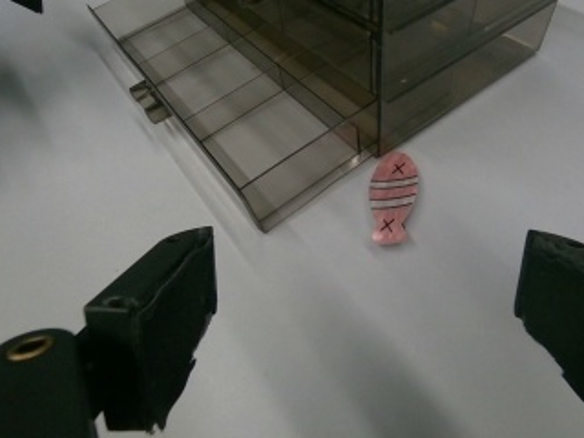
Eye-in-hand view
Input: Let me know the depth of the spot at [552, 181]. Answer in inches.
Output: 7.1
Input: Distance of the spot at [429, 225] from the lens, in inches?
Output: 7.1
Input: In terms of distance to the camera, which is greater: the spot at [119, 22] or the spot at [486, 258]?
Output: spot at [119, 22]
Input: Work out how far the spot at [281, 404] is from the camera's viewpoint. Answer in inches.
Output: 5.9
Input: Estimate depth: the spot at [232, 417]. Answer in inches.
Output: 5.9
